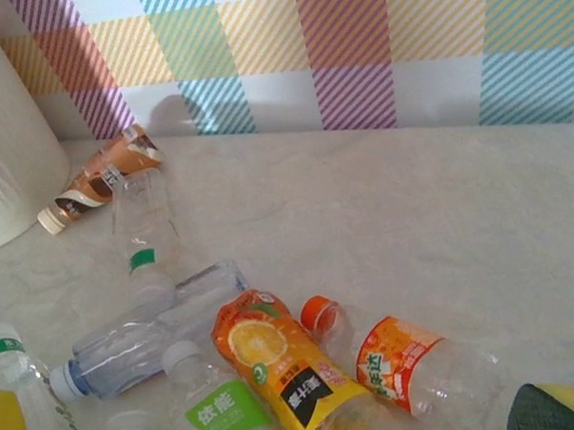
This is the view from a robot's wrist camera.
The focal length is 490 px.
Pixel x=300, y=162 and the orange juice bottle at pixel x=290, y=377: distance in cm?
29 cm
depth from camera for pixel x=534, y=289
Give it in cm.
40 cm
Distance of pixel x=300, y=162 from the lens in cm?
57 cm
